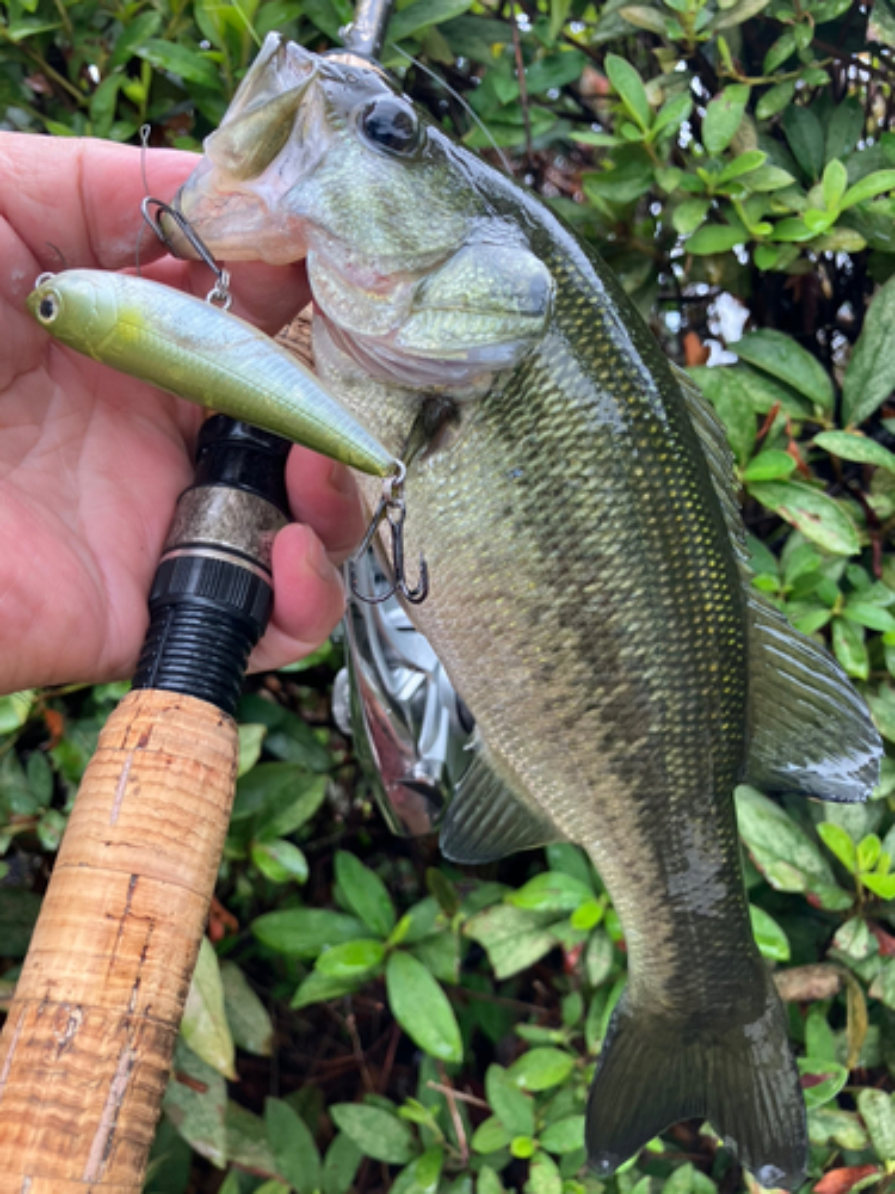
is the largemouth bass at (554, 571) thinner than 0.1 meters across Yes.
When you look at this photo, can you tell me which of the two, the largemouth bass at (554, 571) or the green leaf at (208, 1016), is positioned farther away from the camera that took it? The green leaf.
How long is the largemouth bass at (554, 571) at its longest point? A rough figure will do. 0.28 meters.
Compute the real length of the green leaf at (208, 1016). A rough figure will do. 0.04 meters.
